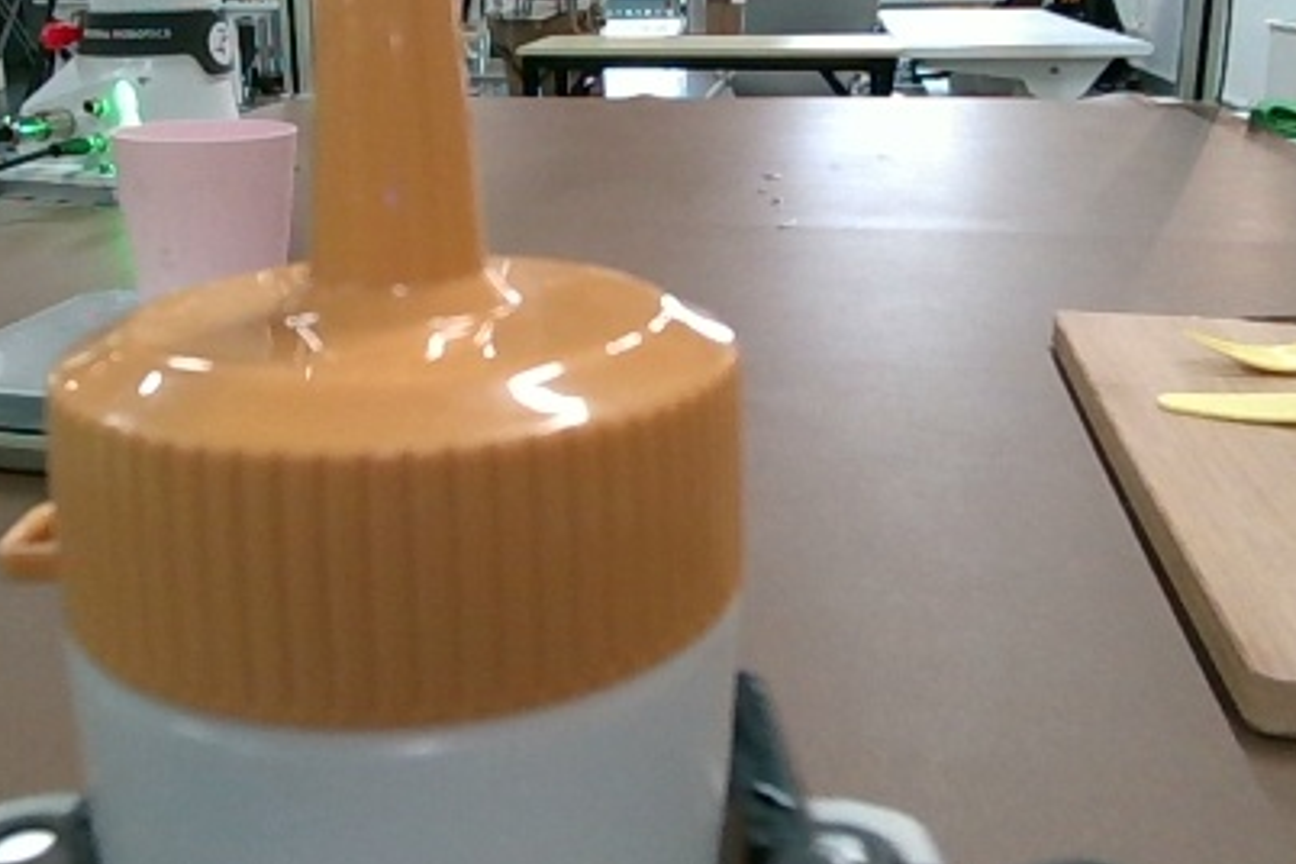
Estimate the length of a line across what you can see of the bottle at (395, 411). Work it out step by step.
Actual size ≈ 4.8 cm
Edge pixels: (49, 411), (739, 411)
Apparent size = 739 − 49 = 690 px
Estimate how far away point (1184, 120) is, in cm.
137.8
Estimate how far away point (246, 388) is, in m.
0.082
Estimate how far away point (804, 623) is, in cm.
36.2
